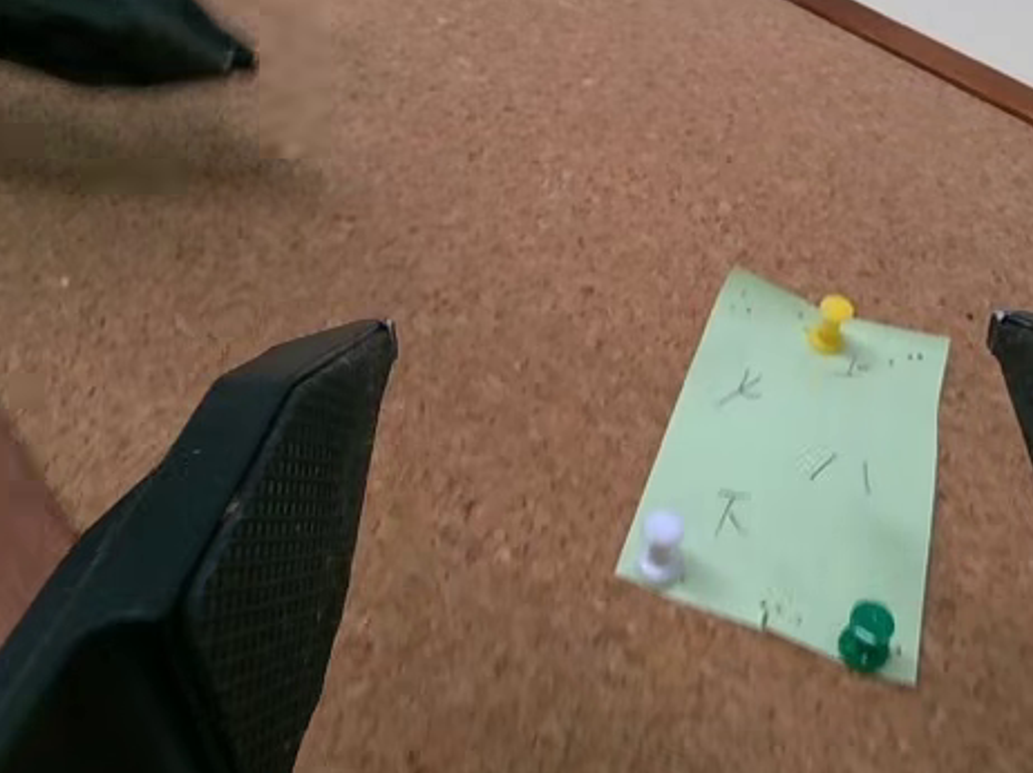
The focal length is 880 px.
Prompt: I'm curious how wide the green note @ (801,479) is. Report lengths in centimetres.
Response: 5.1 cm

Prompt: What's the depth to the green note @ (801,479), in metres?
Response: 0.163 m

